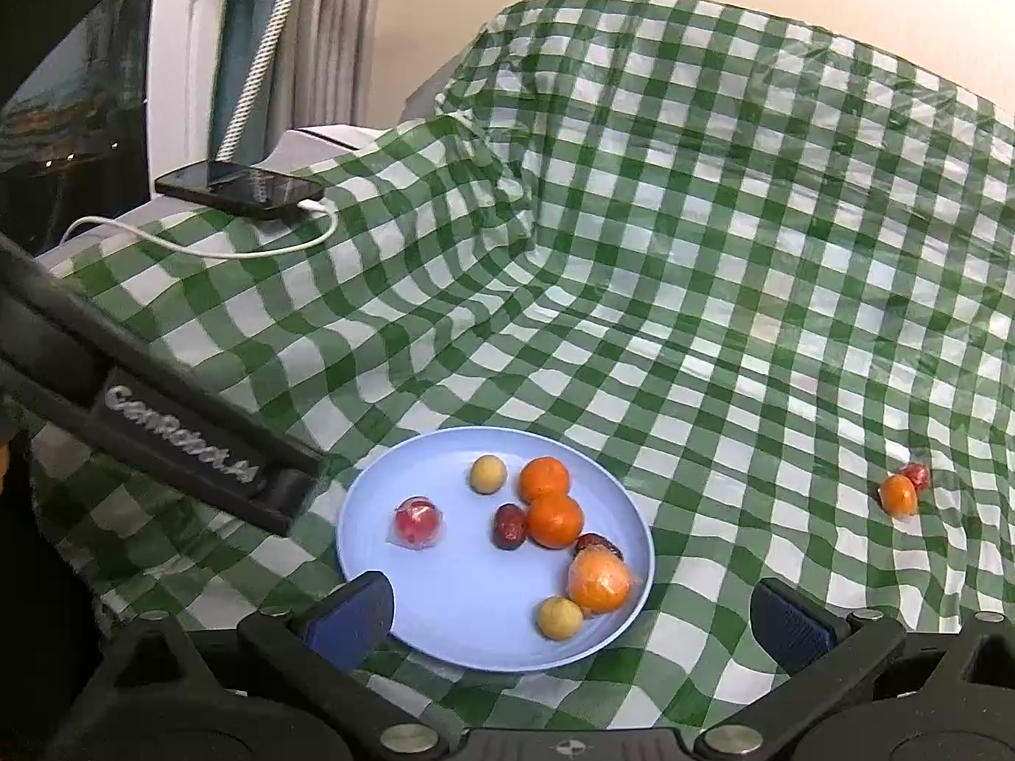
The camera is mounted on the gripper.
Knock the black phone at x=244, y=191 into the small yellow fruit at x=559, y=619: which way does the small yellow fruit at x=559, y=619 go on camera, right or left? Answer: Right
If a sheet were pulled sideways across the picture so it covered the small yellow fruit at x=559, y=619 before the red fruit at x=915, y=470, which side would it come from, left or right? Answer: Left
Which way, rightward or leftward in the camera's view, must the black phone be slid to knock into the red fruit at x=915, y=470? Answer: Rightward
